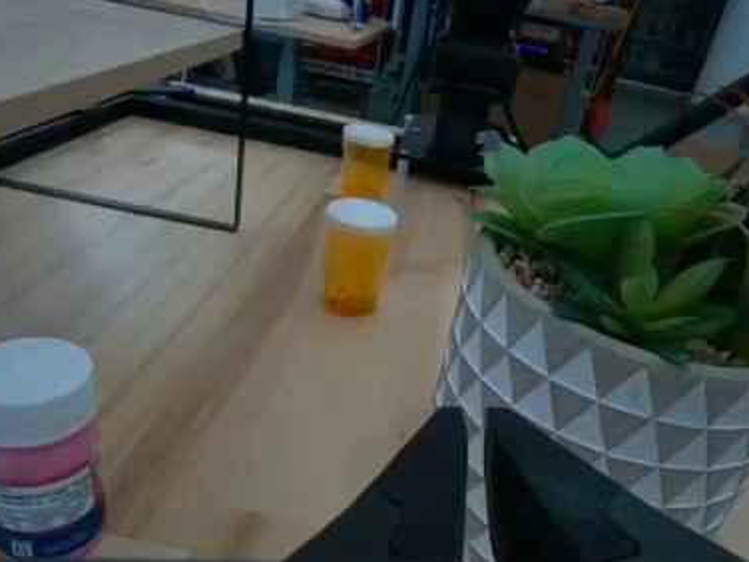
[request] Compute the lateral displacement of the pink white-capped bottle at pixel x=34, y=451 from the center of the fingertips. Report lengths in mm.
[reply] Estimate: 134 millimetres to the left.
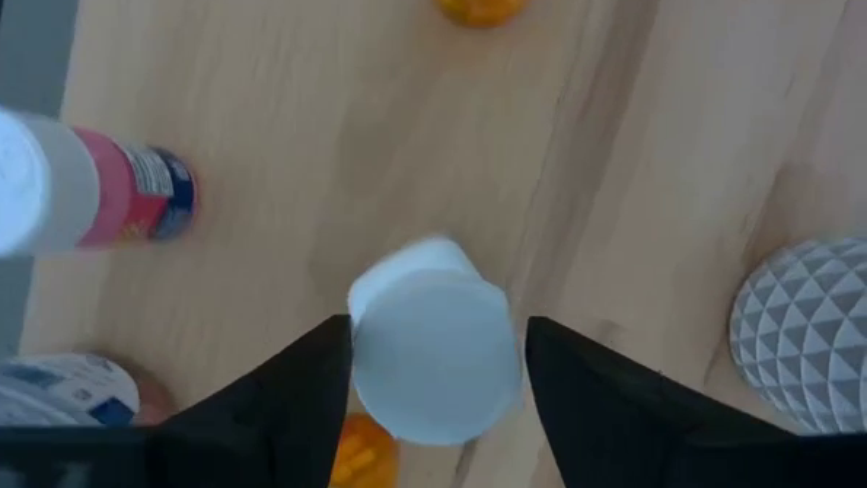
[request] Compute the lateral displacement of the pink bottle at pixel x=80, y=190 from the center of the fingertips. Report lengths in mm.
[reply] Estimate: 96 millimetres to the left.
